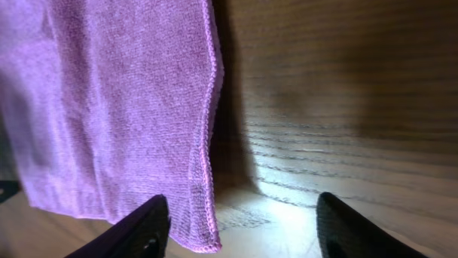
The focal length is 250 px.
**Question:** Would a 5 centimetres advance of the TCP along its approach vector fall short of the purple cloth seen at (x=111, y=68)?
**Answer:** yes

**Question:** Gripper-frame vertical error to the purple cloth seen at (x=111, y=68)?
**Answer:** up by 3.4 centimetres

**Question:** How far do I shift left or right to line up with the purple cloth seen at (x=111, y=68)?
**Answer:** left by 9.3 centimetres

